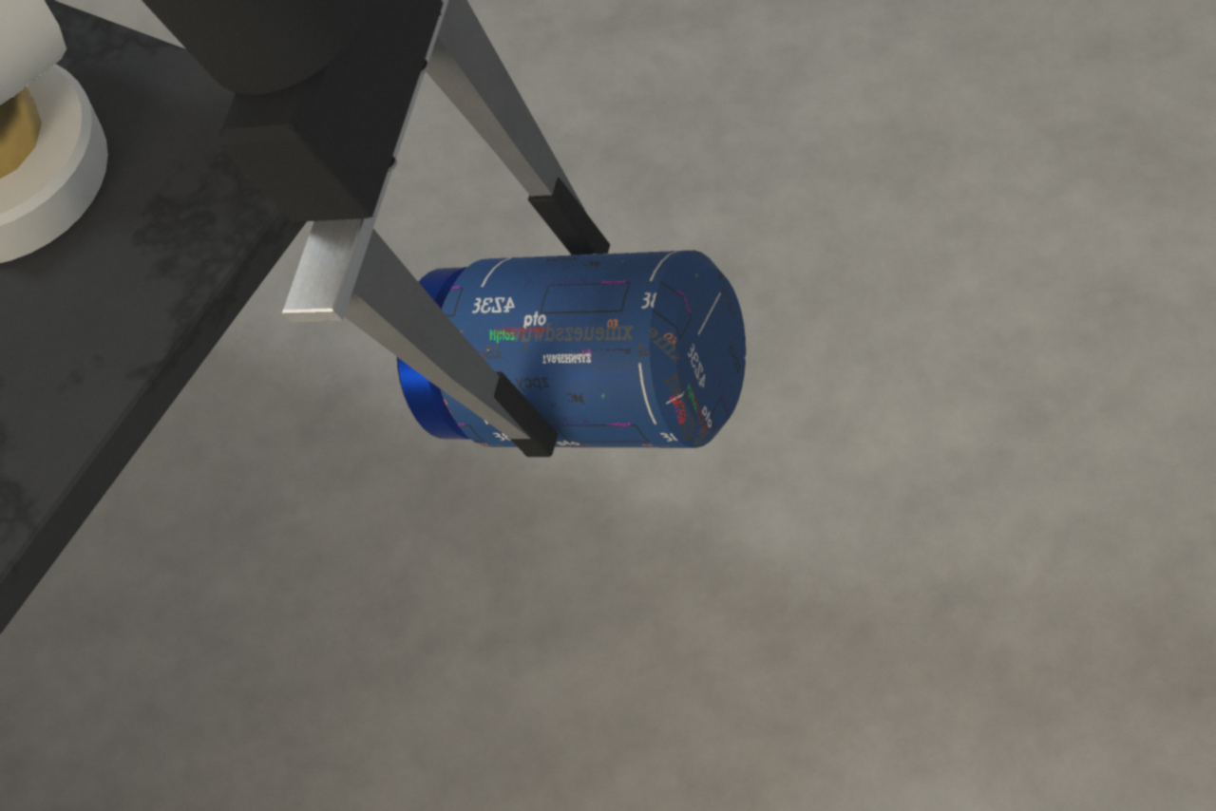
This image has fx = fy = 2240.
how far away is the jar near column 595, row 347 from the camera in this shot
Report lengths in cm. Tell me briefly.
70.7cm, roughly.
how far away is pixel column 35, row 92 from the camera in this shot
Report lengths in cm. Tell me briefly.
117.5cm, roughly.
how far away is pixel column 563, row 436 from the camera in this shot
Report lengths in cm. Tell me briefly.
73.1cm, roughly.
